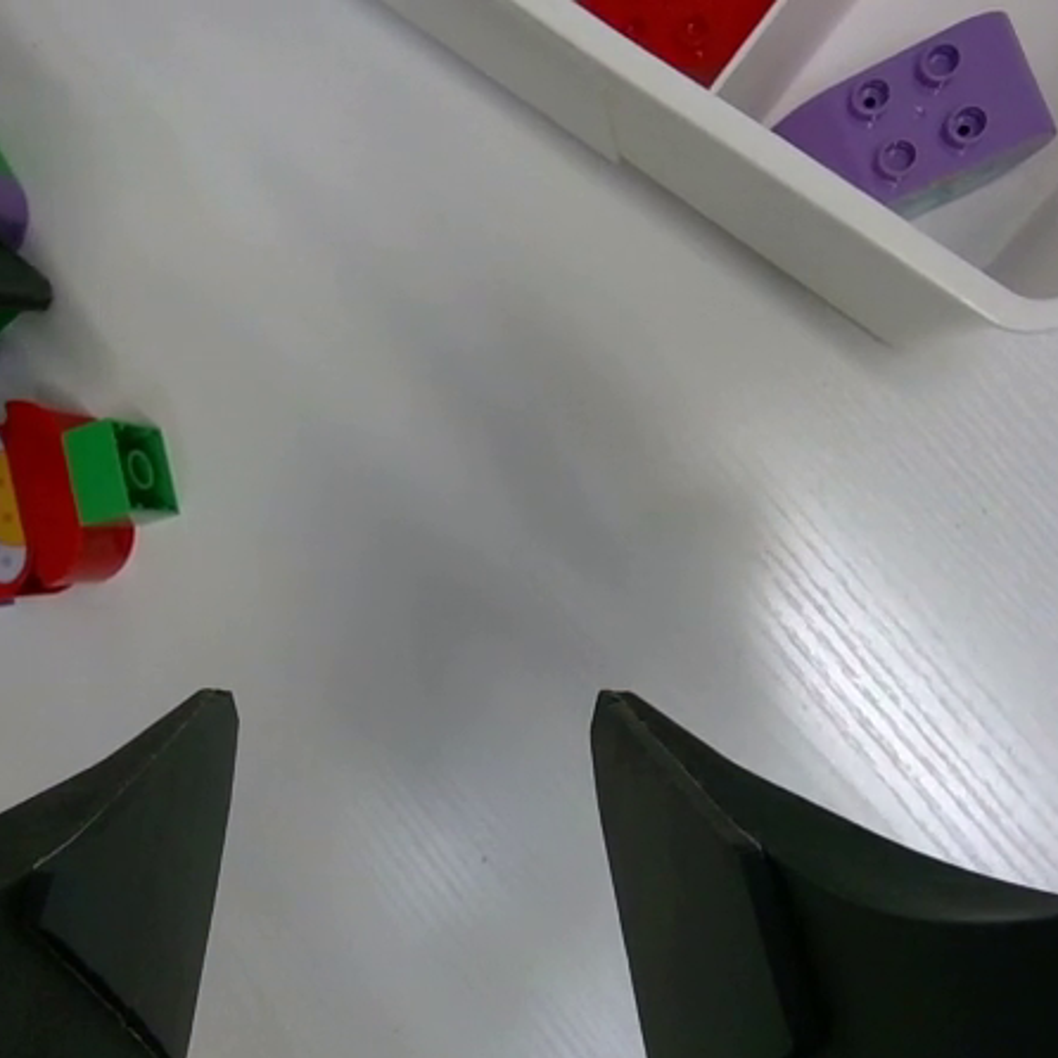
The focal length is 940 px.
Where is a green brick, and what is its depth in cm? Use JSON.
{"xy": [117, 461], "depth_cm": 29.9}
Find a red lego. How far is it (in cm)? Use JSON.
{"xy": [698, 36], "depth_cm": 25.2}
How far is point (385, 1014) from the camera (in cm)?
31.4
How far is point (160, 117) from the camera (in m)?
0.32
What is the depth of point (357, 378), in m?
0.31
